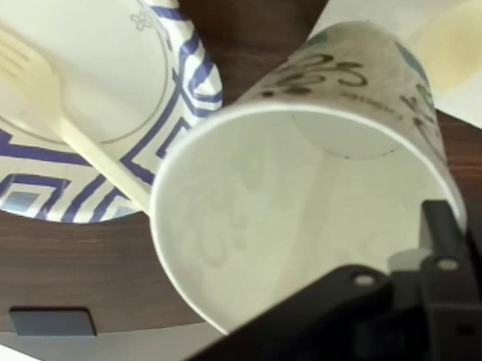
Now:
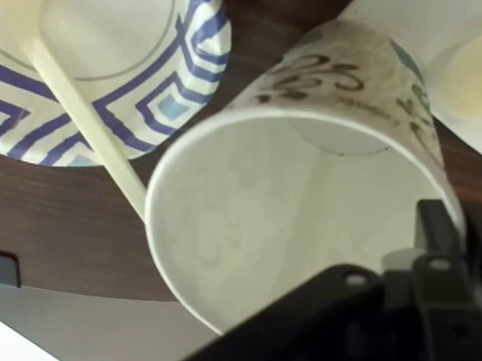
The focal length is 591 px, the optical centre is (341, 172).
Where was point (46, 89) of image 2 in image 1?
[78, 157]
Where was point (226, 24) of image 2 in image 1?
[212, 68]
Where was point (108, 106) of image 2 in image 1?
[133, 160]
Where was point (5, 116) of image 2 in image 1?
[51, 189]
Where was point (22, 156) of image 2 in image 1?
[74, 219]
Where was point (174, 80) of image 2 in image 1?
[182, 125]
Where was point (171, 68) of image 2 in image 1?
[177, 114]
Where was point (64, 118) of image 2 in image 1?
[100, 178]
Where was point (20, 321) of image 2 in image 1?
out of view
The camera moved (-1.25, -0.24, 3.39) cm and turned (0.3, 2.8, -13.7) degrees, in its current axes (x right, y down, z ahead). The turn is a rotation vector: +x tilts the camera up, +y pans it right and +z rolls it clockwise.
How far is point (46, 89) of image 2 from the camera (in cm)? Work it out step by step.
Match in image 1: (78, 157)
Lens distortion: small
Without the rotation = (78, 157) rotated by (-0.3, -2.8, 13.7) degrees = (54, 93)
Parallax in x = 54 - 46 = 8 px, too small to triangulate
Depth ≈ 25.7 cm
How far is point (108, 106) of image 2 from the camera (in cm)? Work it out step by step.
Match in image 1: (133, 160)
Lens distortion: small
Without the rotation = (133, 160) rotated by (-0.3, -2.8, 13.7) degrees = (109, 110)
Parallax in y = 110 - 106 = 4 px, too small to triangulate
Depth ≈ 25.5 cm
